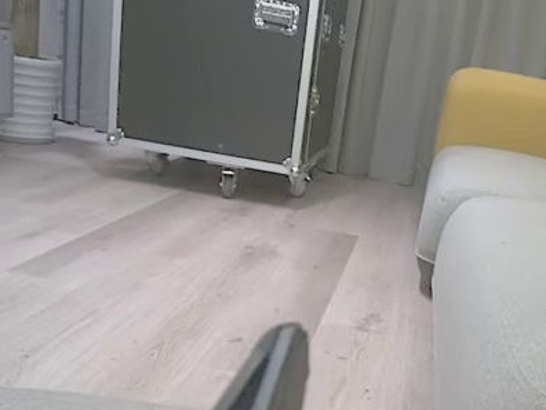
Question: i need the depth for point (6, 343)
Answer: Depth: 1334 mm.

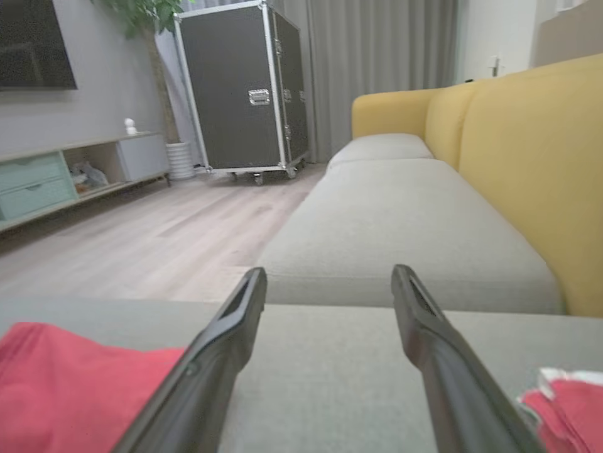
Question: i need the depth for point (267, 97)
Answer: Depth: 2460 mm.

